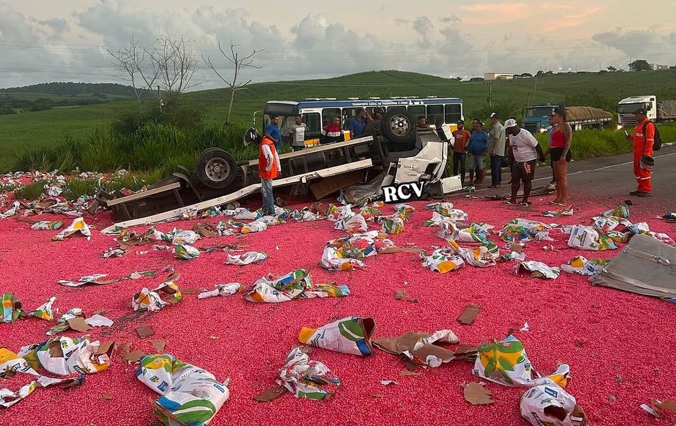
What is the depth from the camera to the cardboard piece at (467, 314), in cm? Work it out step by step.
Edge pixels: (475, 304), (462, 324)
Actual size across the line of sight ~ 18.6 cm
Size in the image = sqrt((475 - 462)**2 + (324 - 304)**2) = 24 px
Focal length ~ 530 px
Depth = focal length * actual size / size in the image = 530 * 18.6 / 24 = 410.8 cm
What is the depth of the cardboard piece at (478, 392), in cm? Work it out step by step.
Edge pixels: (463, 393), (492, 393)
Actual size across the line of sight ~ 16.4 cm
Size in the image = 492 - 463 = 29 px
Depth = focal length * actual size / size in the image = 530 * 16.4 / 29 = 299.7 cm
